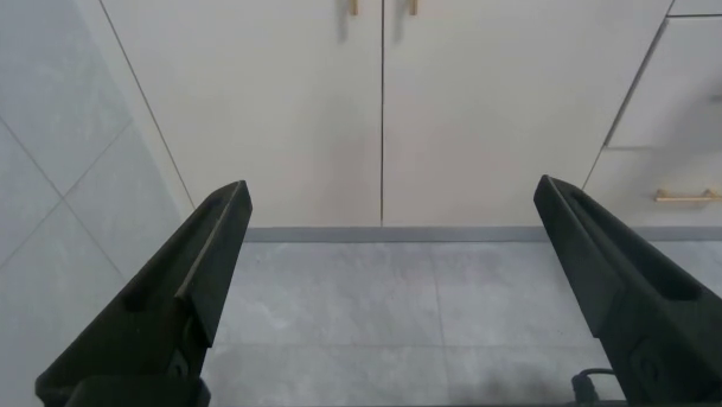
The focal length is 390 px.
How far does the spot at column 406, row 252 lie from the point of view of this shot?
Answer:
That's 96.8 cm.
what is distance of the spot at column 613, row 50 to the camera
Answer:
It's about 58.1 cm away.
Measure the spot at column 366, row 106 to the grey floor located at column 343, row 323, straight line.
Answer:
My estimate is 46.3 cm.
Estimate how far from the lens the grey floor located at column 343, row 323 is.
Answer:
83.4 cm or so.
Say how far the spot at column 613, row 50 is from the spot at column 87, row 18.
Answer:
approx 77.8 cm
